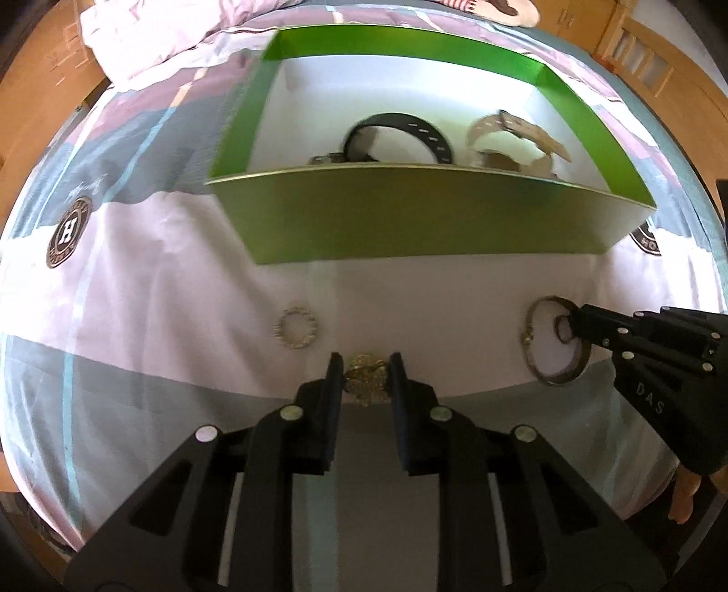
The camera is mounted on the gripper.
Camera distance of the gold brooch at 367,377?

around 0.125 m

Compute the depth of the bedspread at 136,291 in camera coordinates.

around 0.140 m

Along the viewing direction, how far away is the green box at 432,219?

around 0.125 m

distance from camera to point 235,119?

around 0.107 m

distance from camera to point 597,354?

around 0.144 m

